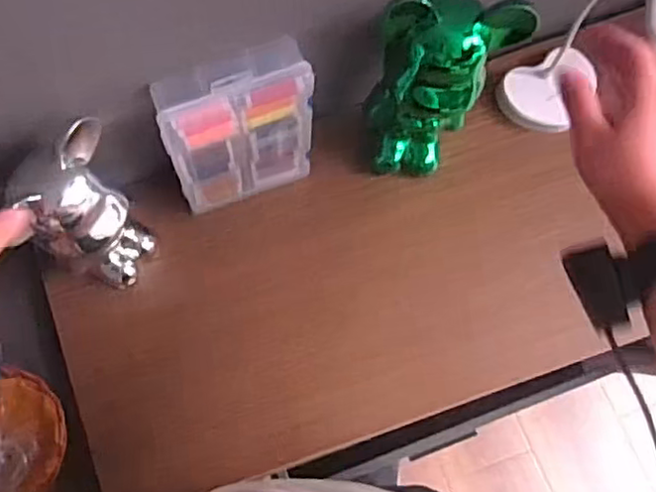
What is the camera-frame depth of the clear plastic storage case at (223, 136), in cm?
73.5
